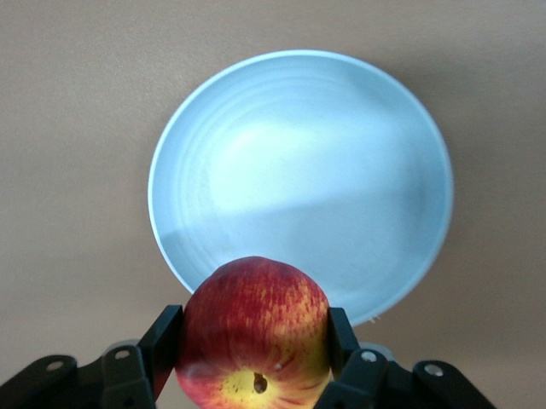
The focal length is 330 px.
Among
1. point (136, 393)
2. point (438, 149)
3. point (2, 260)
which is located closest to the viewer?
point (136, 393)

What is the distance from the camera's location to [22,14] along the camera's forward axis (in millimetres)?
210

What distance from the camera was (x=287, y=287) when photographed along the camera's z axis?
0.137 m

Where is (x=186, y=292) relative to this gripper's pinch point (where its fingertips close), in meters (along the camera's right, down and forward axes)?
(-0.064, 0.009, 0.112)

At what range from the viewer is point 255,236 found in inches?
9.86

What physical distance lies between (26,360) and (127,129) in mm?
250

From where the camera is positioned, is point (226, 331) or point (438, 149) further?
point (438, 149)

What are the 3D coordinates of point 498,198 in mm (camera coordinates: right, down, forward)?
(162, -7, 239)

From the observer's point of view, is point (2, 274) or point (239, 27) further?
point (2, 274)

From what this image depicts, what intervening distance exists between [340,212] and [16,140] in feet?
0.790

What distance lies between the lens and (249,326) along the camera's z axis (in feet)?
0.408

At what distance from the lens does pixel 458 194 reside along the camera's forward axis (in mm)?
239

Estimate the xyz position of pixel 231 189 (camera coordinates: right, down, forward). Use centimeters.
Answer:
(-3.2, -1.3, 23.9)

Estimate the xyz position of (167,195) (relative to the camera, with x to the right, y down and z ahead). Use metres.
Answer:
(-0.075, -0.009, 0.230)

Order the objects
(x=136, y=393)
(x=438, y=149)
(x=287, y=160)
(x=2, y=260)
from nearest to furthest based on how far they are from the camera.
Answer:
(x=136, y=393) < (x=438, y=149) < (x=287, y=160) < (x=2, y=260)

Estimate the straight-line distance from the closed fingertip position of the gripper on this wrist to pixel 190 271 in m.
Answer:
0.099

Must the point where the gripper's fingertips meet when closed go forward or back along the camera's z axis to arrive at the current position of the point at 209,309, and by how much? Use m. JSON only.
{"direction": "back", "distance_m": 0.034}

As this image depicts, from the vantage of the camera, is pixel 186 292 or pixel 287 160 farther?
pixel 186 292

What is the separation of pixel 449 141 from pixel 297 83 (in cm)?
11.3

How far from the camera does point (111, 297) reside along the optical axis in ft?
0.921

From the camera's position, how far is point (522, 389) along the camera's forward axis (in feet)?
0.976

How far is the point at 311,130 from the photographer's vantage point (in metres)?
0.222

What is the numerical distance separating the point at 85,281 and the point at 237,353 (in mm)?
212

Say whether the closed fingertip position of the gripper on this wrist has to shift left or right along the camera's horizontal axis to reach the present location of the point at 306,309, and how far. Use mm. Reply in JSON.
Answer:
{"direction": "right", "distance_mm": 23}

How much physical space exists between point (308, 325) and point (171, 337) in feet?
0.189

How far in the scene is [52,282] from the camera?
0.278 meters
